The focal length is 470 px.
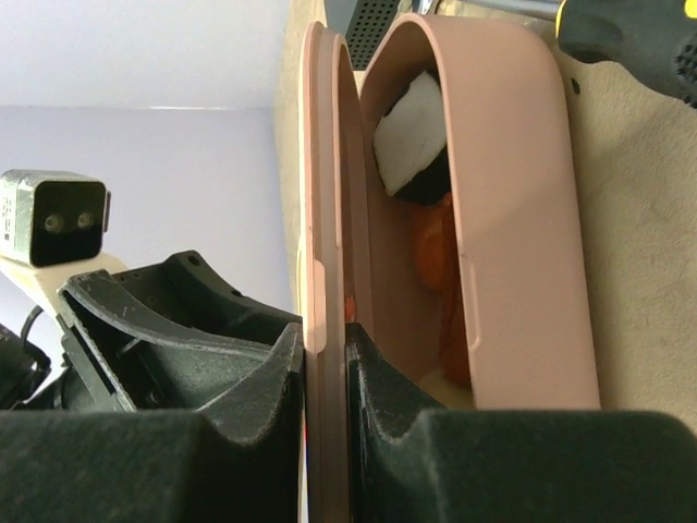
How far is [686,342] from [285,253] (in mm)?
692

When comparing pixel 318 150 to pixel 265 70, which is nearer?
pixel 318 150

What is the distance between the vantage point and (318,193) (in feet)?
0.397

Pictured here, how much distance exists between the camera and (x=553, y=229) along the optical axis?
134 millimetres

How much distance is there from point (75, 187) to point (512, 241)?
0.202 m

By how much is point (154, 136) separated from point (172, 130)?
3.3 centimetres

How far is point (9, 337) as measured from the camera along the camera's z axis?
0.240m

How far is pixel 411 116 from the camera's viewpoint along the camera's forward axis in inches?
6.82

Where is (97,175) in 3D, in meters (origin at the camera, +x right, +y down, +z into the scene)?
(-0.406, -0.138, 0.749)

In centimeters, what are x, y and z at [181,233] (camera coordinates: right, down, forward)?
(-27.3, -4.5, 76.3)

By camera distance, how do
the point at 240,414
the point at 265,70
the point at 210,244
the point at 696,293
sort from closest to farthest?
the point at 240,414, the point at 696,293, the point at 265,70, the point at 210,244

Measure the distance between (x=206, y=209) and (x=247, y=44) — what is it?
0.272 m

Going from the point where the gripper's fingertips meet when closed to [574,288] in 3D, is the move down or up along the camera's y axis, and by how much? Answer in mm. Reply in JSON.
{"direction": "up", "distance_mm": 21}

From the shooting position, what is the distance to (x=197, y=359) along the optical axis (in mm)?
154

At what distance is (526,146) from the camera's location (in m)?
0.135

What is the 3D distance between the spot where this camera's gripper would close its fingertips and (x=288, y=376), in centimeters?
4.9

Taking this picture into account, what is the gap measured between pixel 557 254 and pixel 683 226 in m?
0.029

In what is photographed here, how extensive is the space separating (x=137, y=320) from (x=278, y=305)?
0.609m

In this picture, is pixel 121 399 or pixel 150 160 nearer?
pixel 121 399

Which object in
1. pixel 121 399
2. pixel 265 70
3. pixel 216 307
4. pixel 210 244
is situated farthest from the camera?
pixel 210 244

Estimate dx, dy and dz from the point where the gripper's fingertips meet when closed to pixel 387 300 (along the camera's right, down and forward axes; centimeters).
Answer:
(2.3, -1.3, 4.3)

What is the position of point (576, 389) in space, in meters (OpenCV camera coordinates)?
(0.062, 0.035, 0.129)

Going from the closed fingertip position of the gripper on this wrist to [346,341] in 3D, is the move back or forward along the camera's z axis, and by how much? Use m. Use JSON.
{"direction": "back", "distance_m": 0.023}

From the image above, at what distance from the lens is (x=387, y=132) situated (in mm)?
185

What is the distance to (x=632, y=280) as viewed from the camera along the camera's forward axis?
0.430 ft

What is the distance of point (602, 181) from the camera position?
139 millimetres

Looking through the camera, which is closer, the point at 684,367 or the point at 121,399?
the point at 684,367
